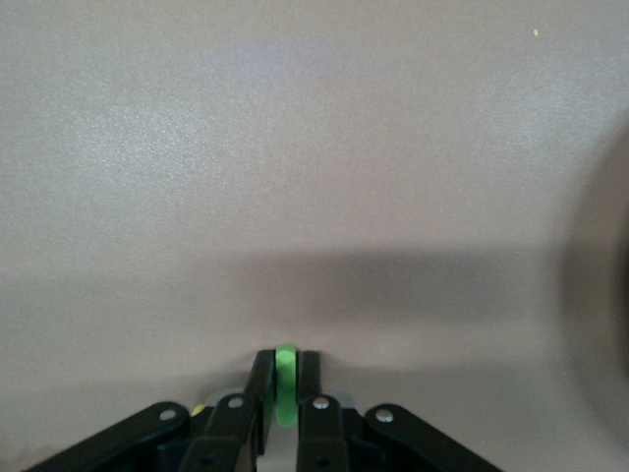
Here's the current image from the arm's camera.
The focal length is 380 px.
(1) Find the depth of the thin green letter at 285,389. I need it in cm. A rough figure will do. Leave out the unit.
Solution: 15
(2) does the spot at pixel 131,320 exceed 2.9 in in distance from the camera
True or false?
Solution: true
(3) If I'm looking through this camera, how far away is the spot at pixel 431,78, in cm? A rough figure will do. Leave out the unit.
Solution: 15
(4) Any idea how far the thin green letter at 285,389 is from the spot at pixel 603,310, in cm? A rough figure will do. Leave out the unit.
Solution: 14
